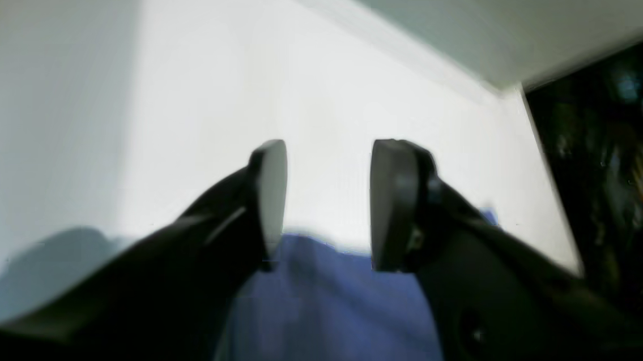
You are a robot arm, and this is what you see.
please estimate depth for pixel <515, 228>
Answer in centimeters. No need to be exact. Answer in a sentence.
The range from the camera to pixel <515, 228> is 57cm.
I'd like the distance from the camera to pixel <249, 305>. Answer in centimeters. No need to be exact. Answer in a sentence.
From where the picture was taken, pixel <249, 305> is about 24cm away.
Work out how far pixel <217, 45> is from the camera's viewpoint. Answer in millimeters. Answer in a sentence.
Pixel <217, 45> sits 315mm from the camera.
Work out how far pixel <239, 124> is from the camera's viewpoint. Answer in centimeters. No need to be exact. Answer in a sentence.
The estimated depth of pixel <239, 124> from the camera is 30cm.
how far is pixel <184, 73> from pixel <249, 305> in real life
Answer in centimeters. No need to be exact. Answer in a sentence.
The 3D distance between pixel <249, 305> and pixel <184, 73> comes to 21cm.
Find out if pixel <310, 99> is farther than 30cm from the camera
yep
